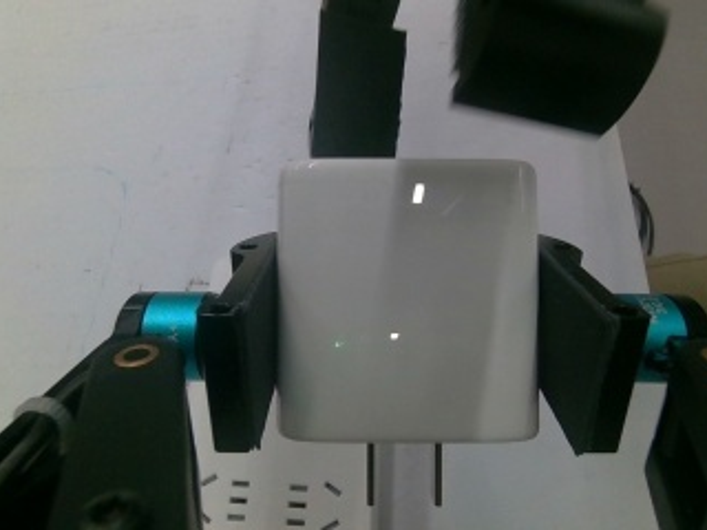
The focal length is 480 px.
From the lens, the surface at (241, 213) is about 290 mm away.
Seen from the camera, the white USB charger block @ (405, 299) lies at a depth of 79 mm.
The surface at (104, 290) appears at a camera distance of 281 mm.
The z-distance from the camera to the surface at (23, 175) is 326 mm.
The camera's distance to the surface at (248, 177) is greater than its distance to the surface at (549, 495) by 92 mm.
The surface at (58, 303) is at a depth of 282 mm.
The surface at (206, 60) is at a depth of 347 mm.
